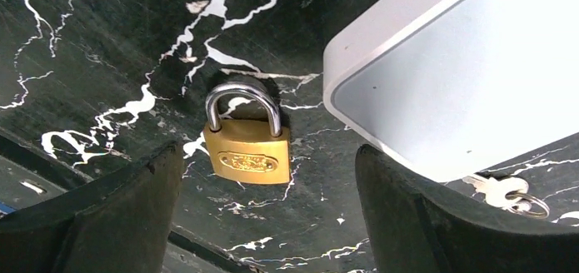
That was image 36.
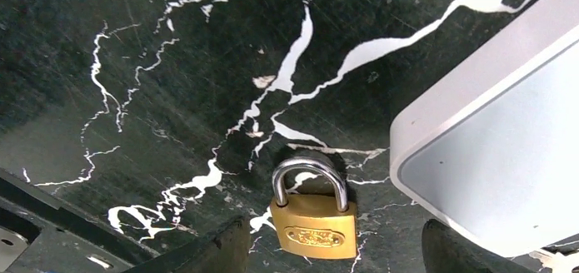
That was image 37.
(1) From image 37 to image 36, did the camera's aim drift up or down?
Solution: down
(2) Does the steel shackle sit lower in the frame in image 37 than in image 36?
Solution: yes
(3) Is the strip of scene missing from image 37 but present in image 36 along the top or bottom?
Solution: bottom
